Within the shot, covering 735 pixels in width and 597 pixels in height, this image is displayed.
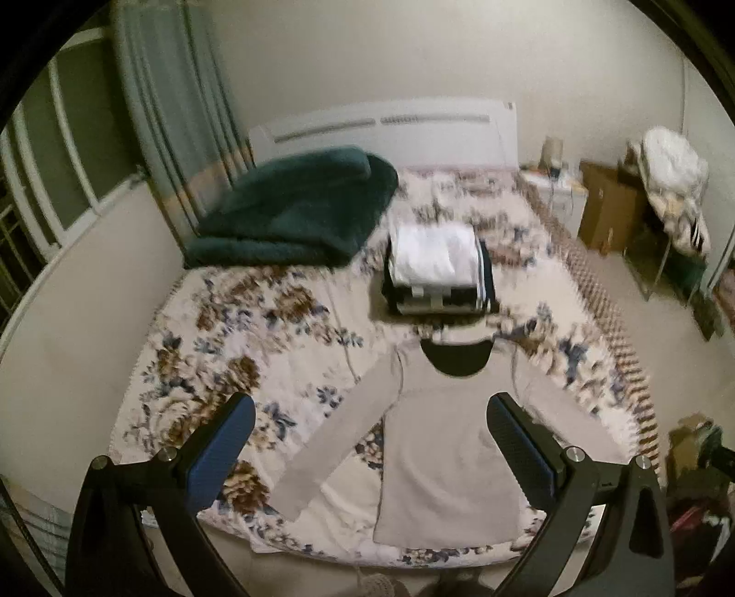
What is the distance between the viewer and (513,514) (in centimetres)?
40.9

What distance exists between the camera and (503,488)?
453mm

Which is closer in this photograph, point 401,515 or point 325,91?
point 401,515

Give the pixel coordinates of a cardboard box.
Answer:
[607,207]

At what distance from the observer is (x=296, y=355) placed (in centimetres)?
77.3

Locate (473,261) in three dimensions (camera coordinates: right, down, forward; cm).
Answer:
(26.0, -12.3, 66.5)

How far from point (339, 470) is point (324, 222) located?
2.760ft

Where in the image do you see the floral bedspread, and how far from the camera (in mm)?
(257, 349), 804 mm

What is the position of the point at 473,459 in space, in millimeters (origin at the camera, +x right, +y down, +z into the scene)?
(222, 324, 510)

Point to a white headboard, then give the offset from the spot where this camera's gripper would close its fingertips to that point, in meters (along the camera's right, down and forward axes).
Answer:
(386,129), offset (0.105, -1.216, 1.419)

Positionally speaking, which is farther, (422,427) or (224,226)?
(224,226)

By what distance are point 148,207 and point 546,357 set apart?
6.187 ft

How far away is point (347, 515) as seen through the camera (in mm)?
475

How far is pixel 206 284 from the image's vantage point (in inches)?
42.72

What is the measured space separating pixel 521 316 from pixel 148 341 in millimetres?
1400

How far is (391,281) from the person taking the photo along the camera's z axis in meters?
0.730

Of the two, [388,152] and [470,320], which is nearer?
[470,320]

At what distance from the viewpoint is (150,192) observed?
3.501 ft

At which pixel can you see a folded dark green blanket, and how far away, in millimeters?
(299, 211), 1052 millimeters

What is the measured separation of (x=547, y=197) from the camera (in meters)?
1.428

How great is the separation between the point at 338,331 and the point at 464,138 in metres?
1.560
